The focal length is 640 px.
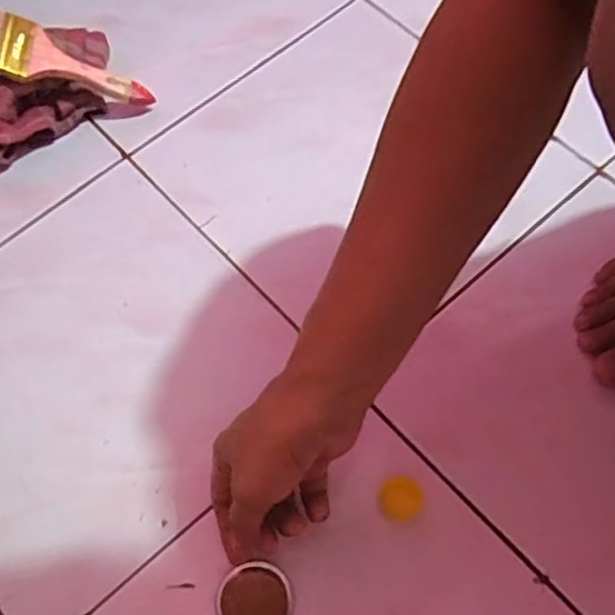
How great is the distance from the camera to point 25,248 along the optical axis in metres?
0.547

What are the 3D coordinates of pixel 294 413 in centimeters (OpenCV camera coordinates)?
(-0.8, 6.0, 36.1)

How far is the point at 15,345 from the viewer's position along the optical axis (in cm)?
51.3

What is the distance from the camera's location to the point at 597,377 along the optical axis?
1.645 ft

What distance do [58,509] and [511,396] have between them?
1.161 feet

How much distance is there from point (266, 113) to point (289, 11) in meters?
0.131

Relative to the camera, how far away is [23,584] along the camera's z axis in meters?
0.431

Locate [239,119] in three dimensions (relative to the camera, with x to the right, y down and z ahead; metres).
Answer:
(-0.065, -0.178, 0.621)

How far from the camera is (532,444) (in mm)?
483

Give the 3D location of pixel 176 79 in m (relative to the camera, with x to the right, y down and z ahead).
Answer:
(-0.129, -0.222, 0.636)

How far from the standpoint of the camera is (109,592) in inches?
16.89

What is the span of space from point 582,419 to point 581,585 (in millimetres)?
120

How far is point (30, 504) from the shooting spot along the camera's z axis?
1.499 feet

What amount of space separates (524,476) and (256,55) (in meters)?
0.467

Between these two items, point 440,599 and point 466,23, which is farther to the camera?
point 440,599

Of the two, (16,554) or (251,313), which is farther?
(251,313)

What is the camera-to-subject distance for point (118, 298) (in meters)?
0.527

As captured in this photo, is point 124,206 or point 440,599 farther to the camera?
point 124,206

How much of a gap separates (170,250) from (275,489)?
250mm

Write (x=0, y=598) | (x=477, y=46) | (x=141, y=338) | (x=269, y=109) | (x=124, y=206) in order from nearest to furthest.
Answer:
(x=477, y=46), (x=0, y=598), (x=141, y=338), (x=124, y=206), (x=269, y=109)

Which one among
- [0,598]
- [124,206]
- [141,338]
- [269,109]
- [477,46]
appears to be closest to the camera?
[477,46]

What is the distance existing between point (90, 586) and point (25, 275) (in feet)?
0.861

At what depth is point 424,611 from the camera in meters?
0.424
